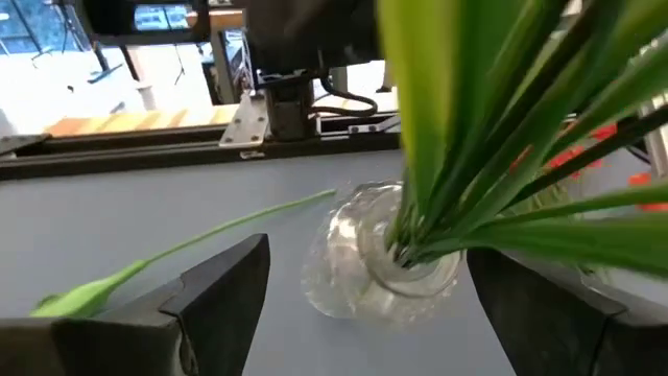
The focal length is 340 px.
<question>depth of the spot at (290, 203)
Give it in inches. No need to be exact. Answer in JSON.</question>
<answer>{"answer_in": 12}</answer>
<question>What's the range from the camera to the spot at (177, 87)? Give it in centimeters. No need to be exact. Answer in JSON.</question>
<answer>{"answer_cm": 314}</answer>
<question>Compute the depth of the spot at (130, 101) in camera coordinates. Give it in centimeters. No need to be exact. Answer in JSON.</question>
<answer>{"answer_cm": 289}</answer>
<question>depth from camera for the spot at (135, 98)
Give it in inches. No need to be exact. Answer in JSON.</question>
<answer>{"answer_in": 117}</answer>
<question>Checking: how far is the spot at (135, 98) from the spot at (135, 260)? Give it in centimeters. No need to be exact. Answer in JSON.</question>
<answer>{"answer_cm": 327}</answer>
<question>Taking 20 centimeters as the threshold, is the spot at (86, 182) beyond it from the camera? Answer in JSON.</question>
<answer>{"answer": true}</answer>
